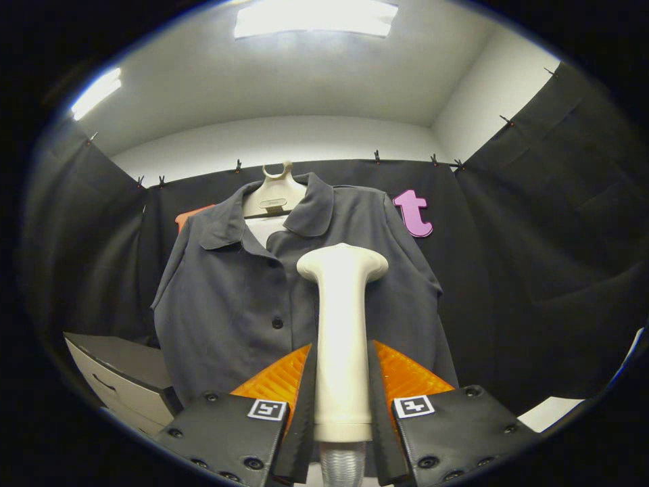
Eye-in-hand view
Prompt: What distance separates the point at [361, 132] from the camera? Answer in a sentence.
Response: I'd estimate 207.5 centimetres.

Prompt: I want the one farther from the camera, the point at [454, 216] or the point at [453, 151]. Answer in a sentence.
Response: The point at [453, 151] is more distant.

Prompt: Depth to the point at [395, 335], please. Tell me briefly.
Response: Depth: 26.3 centimetres.

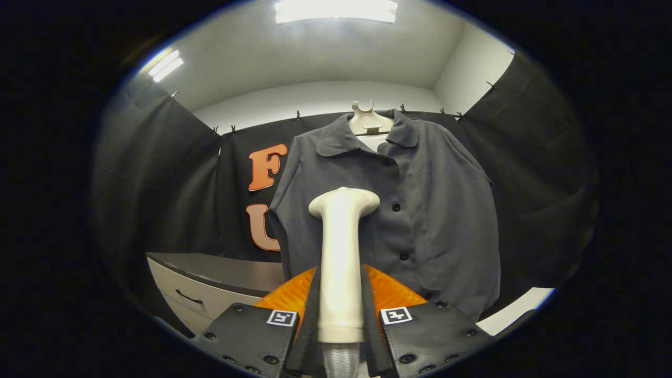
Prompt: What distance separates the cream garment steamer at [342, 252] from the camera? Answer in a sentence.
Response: I'd estimate 13.2 centimetres.

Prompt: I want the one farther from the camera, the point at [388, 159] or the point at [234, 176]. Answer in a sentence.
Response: The point at [234, 176] is more distant.

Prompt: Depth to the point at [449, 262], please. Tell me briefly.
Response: Depth: 25.7 centimetres.

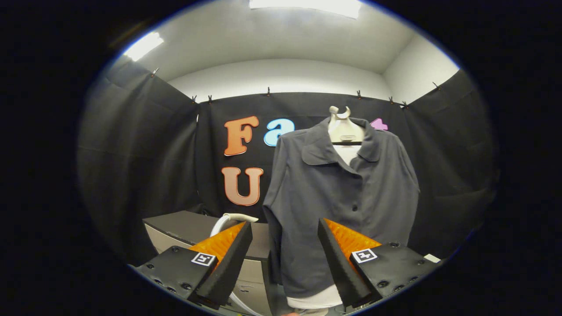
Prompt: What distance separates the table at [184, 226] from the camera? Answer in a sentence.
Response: I'd estimate 45.2 centimetres.

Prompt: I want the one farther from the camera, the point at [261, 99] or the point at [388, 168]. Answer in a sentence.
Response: The point at [261, 99] is more distant.

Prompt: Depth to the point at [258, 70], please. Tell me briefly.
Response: Depth: 175.6 centimetres.

